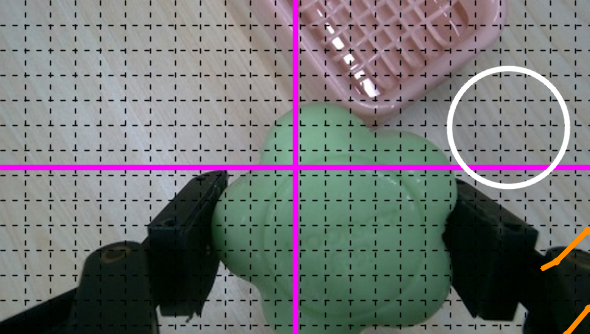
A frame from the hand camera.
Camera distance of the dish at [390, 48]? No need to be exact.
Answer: 15 cm
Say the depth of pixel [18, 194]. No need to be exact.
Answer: 16 cm
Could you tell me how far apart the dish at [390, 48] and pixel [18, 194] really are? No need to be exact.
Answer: 21 cm
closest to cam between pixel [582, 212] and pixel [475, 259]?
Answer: pixel [475, 259]
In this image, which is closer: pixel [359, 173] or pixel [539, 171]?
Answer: pixel [359, 173]
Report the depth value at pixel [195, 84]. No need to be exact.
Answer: 16 cm
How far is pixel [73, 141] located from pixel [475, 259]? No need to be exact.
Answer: 19 cm
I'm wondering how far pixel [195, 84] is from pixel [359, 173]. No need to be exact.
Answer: 12 cm
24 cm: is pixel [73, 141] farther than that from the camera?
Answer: no
